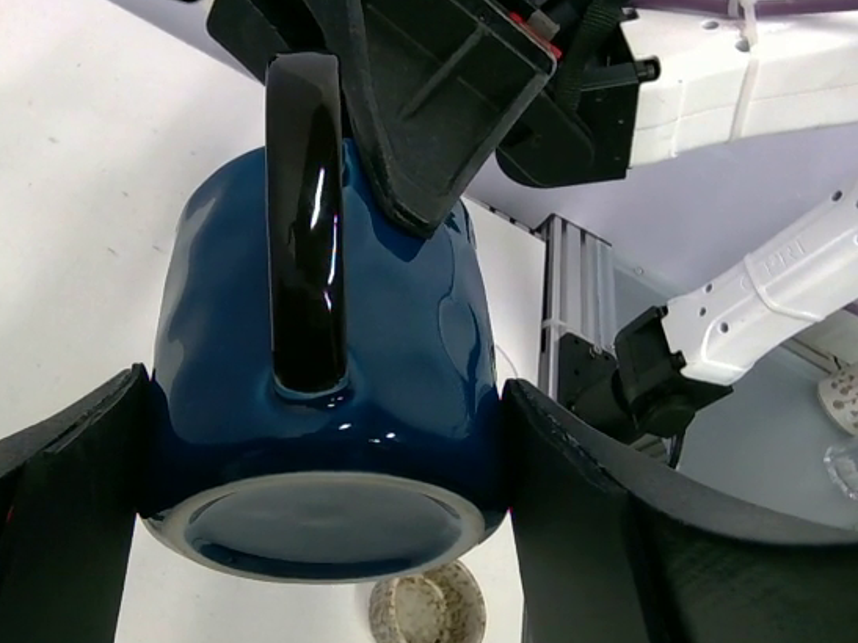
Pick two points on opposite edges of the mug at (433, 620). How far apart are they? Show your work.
True span ≈ 7.7 cm
Edges: (373, 637), (484, 606)
Span in pixels = √((484 - 373)² + (637 - 606)²) = 115 px
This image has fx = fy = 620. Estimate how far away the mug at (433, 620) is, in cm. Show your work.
Depth = focal length × true span / span in pixels = 620 × 7.7 / 115 = 41.5 cm
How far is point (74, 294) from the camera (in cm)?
44.8
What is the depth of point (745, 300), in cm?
43.6
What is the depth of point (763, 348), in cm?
45.0
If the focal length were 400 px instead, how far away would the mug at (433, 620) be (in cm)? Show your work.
Depth = focal length × true span / span in pixels = 400 × 7.7 / 115 = 26.8 cm
